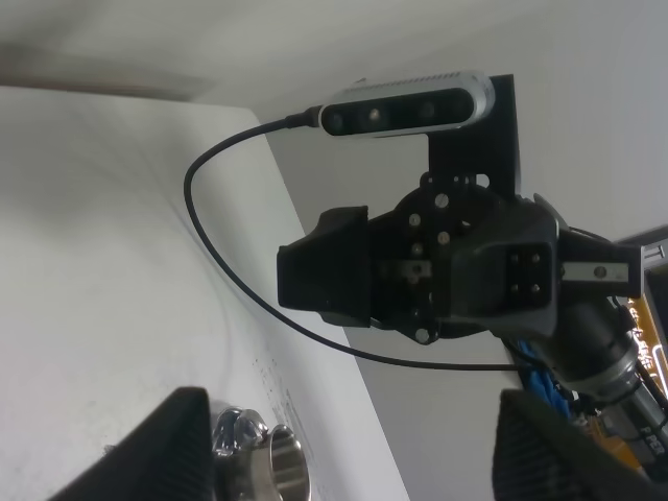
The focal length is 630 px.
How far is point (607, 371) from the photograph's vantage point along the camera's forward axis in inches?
13.08

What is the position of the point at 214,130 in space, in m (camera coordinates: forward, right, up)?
(0.604, -0.119, 0.118)

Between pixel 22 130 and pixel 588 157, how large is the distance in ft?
2.037

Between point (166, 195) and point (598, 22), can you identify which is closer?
point (166, 195)

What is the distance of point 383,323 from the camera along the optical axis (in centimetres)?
28.5

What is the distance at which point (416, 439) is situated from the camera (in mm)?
837

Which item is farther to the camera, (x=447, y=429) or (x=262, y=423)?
(x=447, y=429)

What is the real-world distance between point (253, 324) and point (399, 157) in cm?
35.2

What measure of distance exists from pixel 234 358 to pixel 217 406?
0.054 metres

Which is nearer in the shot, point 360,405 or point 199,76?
point 199,76

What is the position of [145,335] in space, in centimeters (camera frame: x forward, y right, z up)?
(38.4, -11.7, -4.9)

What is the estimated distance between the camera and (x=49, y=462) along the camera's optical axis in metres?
0.282

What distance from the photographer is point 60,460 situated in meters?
0.288

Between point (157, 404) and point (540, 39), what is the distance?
1.983 ft

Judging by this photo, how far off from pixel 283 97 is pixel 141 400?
0.455 metres

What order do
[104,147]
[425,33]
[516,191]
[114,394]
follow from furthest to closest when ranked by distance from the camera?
[425,33]
[104,147]
[114,394]
[516,191]

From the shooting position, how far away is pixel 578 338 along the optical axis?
12.81 inches

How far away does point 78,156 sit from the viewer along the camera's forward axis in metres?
0.380

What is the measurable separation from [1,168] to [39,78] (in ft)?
0.520

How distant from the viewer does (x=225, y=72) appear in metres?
0.576

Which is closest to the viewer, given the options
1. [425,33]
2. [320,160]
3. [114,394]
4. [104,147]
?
[114,394]

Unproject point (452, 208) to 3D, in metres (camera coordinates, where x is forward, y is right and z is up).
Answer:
(0.268, 0.048, 0.020)

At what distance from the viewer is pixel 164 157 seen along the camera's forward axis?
484mm
